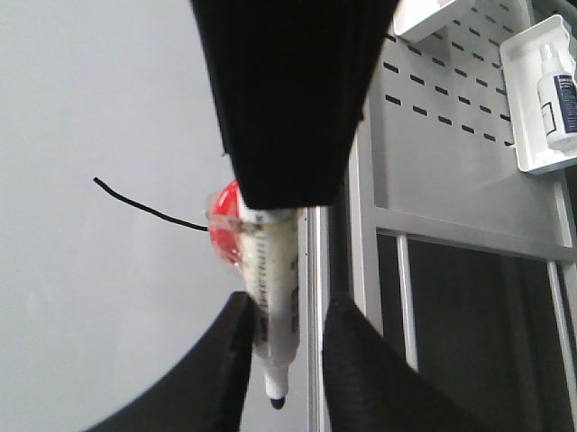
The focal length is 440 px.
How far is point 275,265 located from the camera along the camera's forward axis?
111 mm

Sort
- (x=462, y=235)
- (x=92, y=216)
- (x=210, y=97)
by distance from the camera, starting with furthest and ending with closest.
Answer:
(x=462, y=235) → (x=210, y=97) → (x=92, y=216)

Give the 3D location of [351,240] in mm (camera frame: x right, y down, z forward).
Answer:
(54, 38, 387)

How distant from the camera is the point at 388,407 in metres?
0.07

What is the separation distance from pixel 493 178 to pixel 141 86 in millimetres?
416

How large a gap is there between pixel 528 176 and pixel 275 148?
1.911 feet

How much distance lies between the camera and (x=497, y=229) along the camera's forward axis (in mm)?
509

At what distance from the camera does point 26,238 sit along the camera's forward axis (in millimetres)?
256

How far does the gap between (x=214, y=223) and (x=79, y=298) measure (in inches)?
7.39

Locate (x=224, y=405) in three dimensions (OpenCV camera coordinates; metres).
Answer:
(-0.013, 0.041, 0.089)

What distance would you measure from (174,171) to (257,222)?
221 mm

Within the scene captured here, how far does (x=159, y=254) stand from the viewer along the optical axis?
0.29m

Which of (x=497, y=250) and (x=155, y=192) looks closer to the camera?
(x=155, y=192)

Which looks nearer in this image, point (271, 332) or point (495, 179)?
point (271, 332)

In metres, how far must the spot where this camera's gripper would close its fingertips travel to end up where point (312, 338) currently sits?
0.23

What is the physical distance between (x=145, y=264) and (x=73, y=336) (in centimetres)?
5.7

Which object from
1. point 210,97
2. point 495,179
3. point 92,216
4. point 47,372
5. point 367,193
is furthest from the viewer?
point 495,179

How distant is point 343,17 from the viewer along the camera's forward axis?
8.0 centimetres

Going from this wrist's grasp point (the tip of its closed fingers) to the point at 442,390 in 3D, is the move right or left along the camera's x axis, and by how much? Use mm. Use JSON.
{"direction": "right", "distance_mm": 25}

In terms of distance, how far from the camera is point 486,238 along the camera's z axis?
19.00 inches

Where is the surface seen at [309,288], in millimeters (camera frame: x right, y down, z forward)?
(16, 71, 350)

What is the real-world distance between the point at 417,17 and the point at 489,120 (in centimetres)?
17.6

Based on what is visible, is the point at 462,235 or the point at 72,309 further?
the point at 462,235

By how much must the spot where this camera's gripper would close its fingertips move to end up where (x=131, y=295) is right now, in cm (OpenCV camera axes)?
(-9.7, 2.8, 16.0)

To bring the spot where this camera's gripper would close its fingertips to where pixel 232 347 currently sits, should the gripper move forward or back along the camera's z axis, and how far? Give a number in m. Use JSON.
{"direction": "back", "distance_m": 0.021}

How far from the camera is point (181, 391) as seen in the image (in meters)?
0.07

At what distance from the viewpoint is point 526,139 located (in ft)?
1.88
